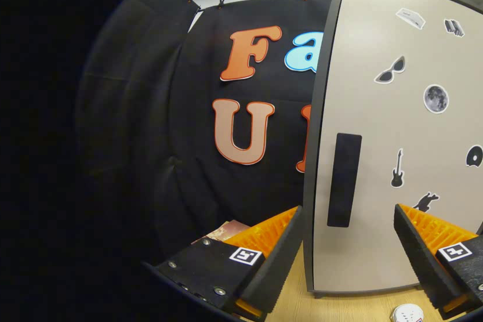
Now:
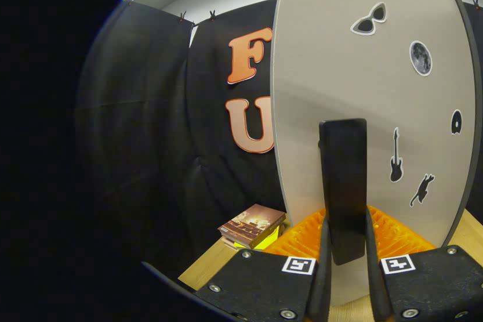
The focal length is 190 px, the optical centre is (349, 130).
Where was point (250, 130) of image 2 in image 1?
[236, 137]
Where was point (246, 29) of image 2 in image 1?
[253, 23]
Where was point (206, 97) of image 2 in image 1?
[193, 90]
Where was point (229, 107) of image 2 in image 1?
[216, 107]
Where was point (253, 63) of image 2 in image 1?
[253, 62]
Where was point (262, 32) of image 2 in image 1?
[269, 29]
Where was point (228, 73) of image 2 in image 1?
[223, 68]
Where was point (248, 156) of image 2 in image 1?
[229, 165]
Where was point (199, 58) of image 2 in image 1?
[194, 45]
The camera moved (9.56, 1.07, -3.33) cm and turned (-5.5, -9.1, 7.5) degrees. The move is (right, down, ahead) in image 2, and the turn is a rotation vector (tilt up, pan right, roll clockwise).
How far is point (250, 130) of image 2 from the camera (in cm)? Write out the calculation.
In image 1: (236, 137)
Lens distortion: too large to triangulate
Estimated depth ≈ 72.6 cm
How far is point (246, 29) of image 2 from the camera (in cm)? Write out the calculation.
In image 1: (253, 23)
Lens distortion: too large to triangulate
Estimated depth ≈ 69.3 cm
